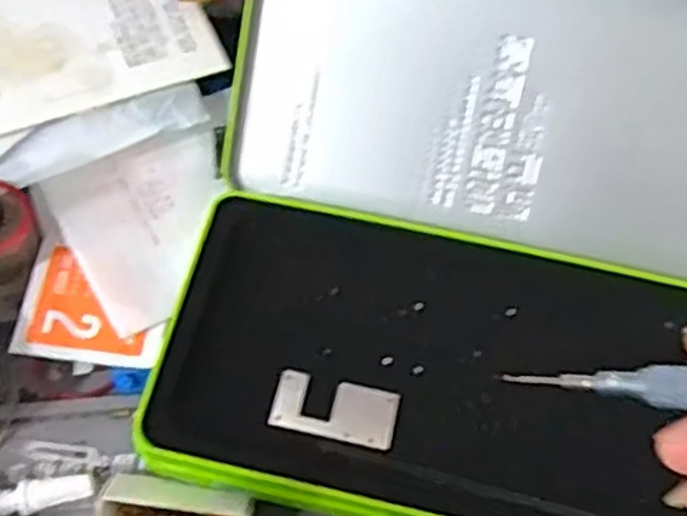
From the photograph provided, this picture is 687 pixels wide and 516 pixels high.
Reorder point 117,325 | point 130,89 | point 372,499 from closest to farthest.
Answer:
1. point 372,499
2. point 117,325
3. point 130,89

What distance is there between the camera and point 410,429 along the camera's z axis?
267 millimetres

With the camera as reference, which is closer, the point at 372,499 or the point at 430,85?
the point at 372,499

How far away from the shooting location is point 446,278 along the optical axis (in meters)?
0.297

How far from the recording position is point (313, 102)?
1.005 feet

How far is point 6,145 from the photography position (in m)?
0.298

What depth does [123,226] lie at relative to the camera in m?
0.304

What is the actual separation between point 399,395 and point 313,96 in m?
0.115

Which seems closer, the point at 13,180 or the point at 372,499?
the point at 372,499

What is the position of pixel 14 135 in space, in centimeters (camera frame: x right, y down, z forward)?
(-12.1, -4.5, 30.0)

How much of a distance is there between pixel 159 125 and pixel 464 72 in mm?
118

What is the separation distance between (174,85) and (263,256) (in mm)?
83

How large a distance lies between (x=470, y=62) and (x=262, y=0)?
0.078m

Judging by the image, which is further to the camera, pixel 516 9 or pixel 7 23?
pixel 7 23

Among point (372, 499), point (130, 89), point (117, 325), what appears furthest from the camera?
point (130, 89)

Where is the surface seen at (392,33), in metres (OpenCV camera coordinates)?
(0.018, -0.082, 0.300)

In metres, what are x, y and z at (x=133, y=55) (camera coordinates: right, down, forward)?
(-0.083, -0.080, 0.324)

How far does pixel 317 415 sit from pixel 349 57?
131 mm

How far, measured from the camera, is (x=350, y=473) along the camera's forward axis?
260mm

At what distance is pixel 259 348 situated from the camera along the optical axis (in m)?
0.276

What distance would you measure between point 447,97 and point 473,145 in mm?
20

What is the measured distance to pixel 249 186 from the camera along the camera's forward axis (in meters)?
0.312

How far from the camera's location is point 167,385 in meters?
0.262
